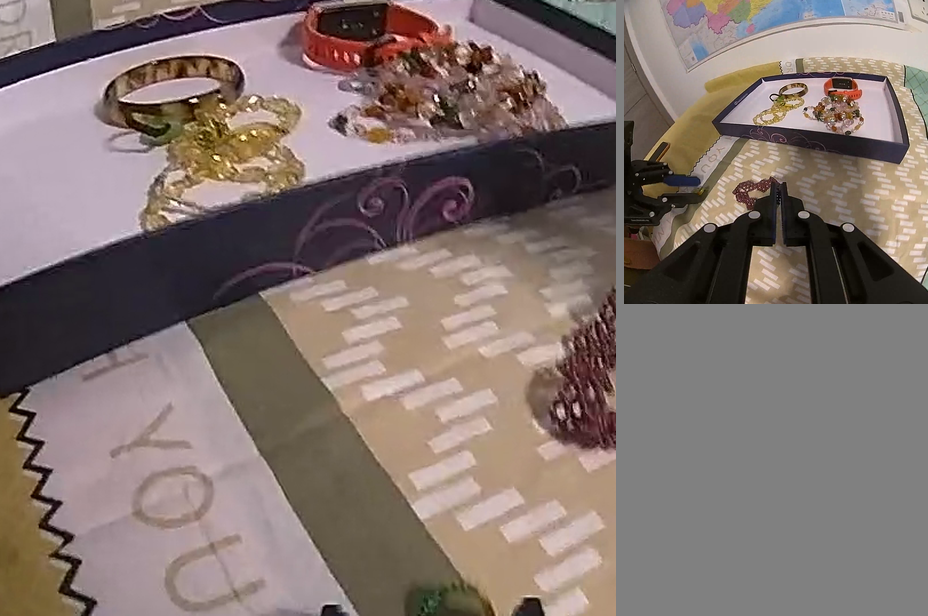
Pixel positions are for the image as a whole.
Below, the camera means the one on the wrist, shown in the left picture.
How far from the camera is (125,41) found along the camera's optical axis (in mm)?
313

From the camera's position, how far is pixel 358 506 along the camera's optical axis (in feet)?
0.476

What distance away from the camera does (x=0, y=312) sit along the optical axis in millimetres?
159

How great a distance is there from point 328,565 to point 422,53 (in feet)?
0.755

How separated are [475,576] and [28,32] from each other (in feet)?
1.197

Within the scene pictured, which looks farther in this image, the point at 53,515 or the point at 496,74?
the point at 496,74

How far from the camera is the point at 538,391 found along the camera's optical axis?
16.9cm

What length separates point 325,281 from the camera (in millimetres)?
204

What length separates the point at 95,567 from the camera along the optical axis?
135mm

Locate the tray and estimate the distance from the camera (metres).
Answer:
(310, 259), 0.201 metres

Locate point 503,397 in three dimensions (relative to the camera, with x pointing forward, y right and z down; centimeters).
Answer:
(16.7, 4.8, 2.2)

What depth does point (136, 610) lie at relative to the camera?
0.127 meters

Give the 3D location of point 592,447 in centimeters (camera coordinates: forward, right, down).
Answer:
(15.5, 6.8, 3.2)

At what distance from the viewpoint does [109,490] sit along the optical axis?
150mm

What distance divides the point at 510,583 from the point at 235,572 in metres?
0.056

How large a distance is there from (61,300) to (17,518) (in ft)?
0.174

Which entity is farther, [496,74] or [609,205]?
[496,74]
